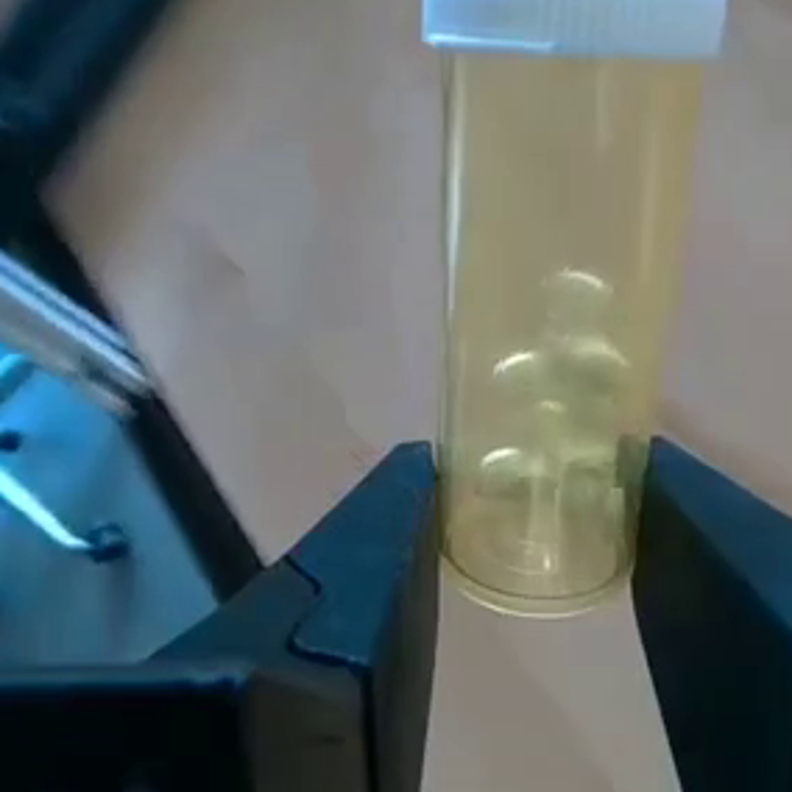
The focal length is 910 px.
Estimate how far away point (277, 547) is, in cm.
27.6
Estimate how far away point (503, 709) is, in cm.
22.8
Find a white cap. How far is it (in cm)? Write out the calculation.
Location: (500, 9)
Edges: (426, 5), (724, 17)
Apparent size = √((724 − 426)² + (17 − 5)²) = 298 px
Real size ≈ 2.8 cm
Depth = focal length × real size / apparent size = 910 × 2.8 / 298 = 8.6 cm
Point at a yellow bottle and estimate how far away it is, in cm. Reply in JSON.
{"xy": [581, 46], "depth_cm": 8.2}
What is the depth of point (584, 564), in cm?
9.9
